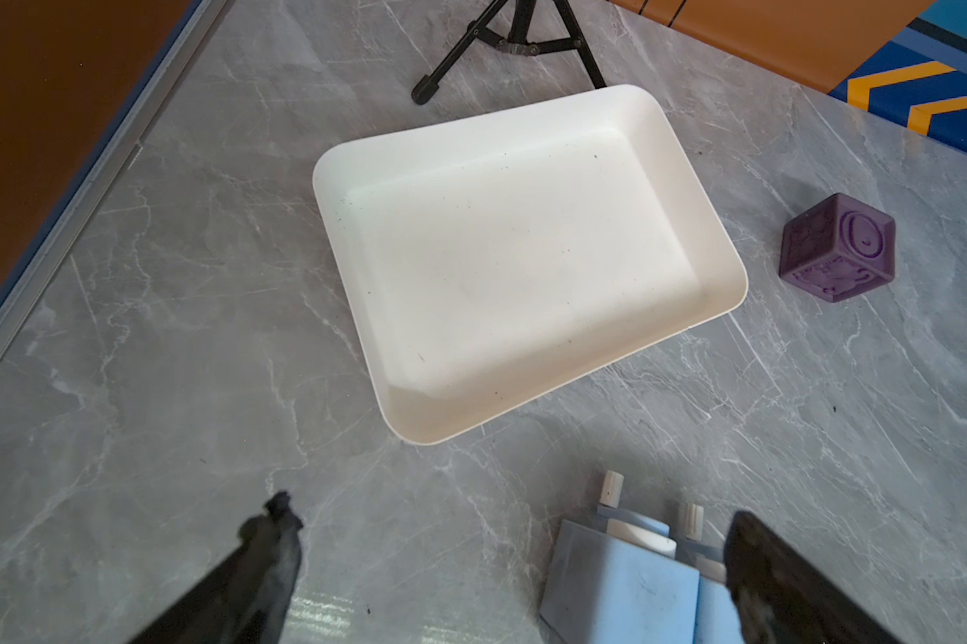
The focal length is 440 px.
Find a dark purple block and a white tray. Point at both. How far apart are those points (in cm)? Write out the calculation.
Dark purple block: pixel (837, 260), depth ≈ 34.2 cm
White tray: pixel (532, 243), depth ≈ 33.9 cm
Difference across the image ≈ 23.9 cm
Depth difference = 34.2 - 33.9 = 0.3 cm
Distance = sqrt(difference across the image^2 + depth difference^2) = sqrt(23.9^2 + 0.3^2) = 23.9 cm
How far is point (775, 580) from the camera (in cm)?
8.2
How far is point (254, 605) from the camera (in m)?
0.075
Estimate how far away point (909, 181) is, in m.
0.463
